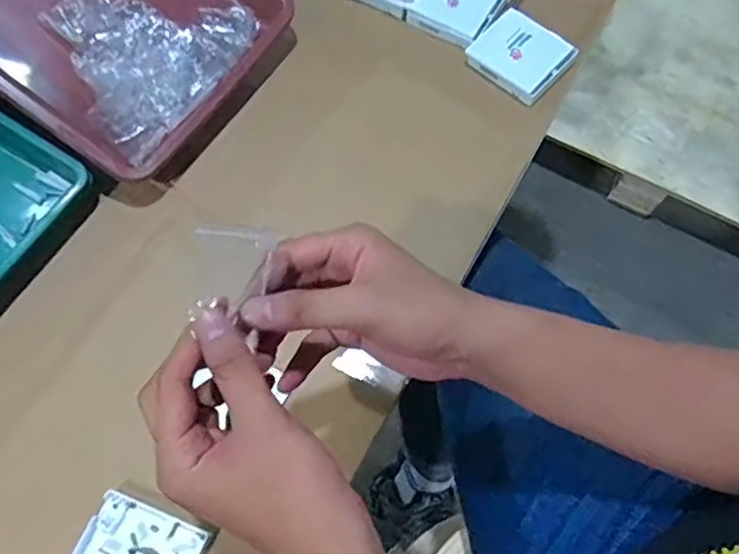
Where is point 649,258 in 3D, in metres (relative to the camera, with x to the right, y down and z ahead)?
(0.704, -0.047, 1.564)

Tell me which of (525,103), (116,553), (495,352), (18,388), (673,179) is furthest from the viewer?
(673,179)

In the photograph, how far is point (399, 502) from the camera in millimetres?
1034

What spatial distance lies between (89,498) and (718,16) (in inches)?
66.08

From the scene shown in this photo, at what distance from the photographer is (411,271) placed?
0.366m

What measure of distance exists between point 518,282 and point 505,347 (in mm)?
278

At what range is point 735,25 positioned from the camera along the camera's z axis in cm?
148.6

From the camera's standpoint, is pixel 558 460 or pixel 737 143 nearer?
pixel 558 460

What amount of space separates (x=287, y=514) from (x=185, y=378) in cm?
8.4

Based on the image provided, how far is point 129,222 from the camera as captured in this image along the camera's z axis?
603mm

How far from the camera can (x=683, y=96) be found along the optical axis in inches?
56.67

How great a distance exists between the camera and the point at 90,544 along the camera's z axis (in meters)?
0.485

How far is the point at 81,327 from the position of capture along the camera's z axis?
58.7 centimetres

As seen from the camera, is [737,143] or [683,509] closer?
[683,509]

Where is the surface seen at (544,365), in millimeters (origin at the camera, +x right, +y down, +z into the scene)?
(102, 51, 368)

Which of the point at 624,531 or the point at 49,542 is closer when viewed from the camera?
the point at 624,531

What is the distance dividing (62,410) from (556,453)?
1.386 ft

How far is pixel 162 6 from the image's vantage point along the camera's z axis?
63.8 centimetres

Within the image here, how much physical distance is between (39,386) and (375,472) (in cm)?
69.8

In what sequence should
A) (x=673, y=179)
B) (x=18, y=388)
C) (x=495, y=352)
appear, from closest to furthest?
(x=495, y=352) < (x=18, y=388) < (x=673, y=179)

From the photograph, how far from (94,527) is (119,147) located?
1.093 ft

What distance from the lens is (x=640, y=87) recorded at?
1.424 meters

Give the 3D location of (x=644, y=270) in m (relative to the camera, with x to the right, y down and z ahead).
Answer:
(0.705, -0.017, 1.598)
